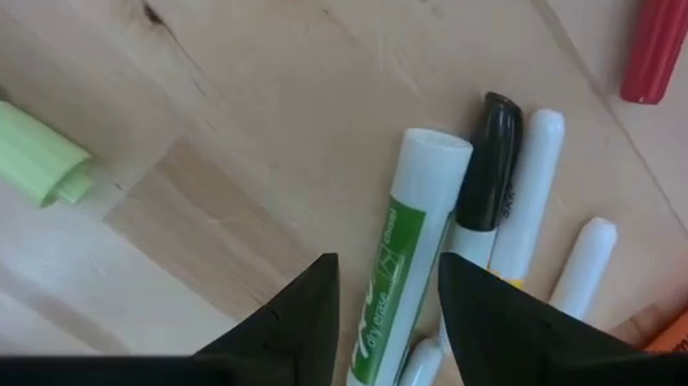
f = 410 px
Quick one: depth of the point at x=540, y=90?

4.5 in

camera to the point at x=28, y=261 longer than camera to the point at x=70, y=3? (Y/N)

Y

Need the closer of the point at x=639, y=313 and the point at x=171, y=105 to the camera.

the point at x=171, y=105

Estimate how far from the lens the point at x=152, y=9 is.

4.0 in

